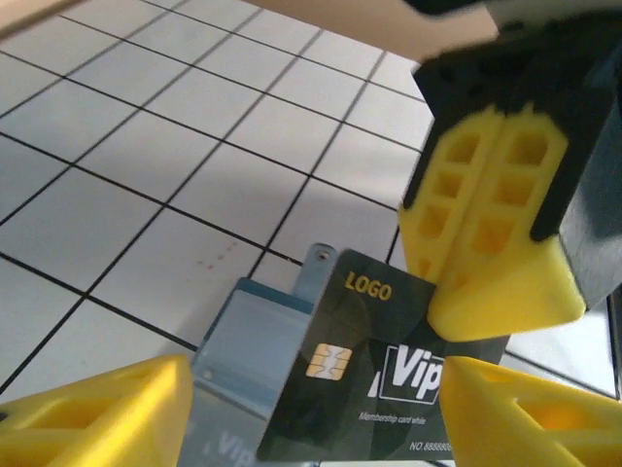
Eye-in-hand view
Tell me if the open slate-blue soft card holder at pixel 248,341 is nearer to the camera than 21 centimeters. Reply YES or NO.
=> NO.
Does the gap between the lens and the white tiled worktop at pixel 147,165 exceed 90 centimeters? Reply YES or NO.
=> NO.
Can you tell how far point 393,208 is from the camera? In cm, please.
=> 37.8 centimeters.
Which is at less depth: the black plastic credit card at pixel 340,390 or point 277,267?
=> The black plastic credit card at pixel 340,390.
how far away is point 232,372 from the camera in this shot
In cm, please.
=> 25.8 centimeters.
Which is at a greater distance from the camera, point 229,56 or point 356,382?
=> Point 229,56.
Okay, point 524,105 versus point 612,313: which one's closer to the camera?
=> Point 524,105.
